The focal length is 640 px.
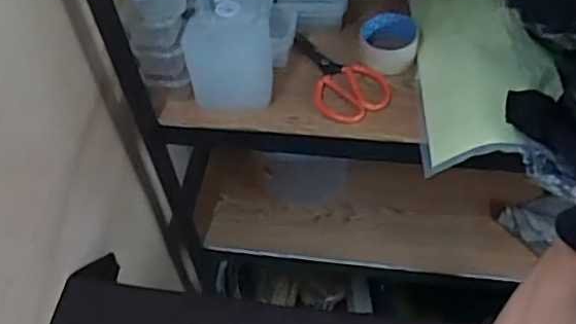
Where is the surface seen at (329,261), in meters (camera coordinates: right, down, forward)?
(0.075, 0.184, 1.183)

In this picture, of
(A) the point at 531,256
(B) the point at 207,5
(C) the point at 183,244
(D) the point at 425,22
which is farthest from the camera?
(C) the point at 183,244

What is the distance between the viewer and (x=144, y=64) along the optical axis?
0.862 meters

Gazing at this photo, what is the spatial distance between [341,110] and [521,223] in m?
0.490

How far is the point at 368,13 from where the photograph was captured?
1.033 m

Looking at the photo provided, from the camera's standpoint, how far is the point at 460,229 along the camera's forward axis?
1.168 m

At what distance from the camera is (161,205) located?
1190mm

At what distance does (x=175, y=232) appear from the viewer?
128.6cm

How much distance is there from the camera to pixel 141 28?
0.811 meters

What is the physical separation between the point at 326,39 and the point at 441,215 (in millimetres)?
422

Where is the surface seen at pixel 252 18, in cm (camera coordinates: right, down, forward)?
(-4.6, -18.6, 81.8)

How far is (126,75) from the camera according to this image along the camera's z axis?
2.832 feet

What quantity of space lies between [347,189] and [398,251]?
0.492 feet

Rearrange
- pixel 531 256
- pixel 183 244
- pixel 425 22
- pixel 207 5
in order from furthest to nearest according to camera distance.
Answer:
pixel 183 244 → pixel 531 256 → pixel 425 22 → pixel 207 5

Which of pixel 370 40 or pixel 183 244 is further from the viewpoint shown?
pixel 183 244

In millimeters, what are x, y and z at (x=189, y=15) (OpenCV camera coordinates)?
(-138, -202, 876)

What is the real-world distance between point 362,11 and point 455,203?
1.310ft

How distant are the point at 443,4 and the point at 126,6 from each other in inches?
17.75

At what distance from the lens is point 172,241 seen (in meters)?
1.308

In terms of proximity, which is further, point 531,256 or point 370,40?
point 531,256

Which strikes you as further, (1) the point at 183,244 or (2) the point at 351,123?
(1) the point at 183,244

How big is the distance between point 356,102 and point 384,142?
0.243 ft

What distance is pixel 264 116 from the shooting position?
0.908 m
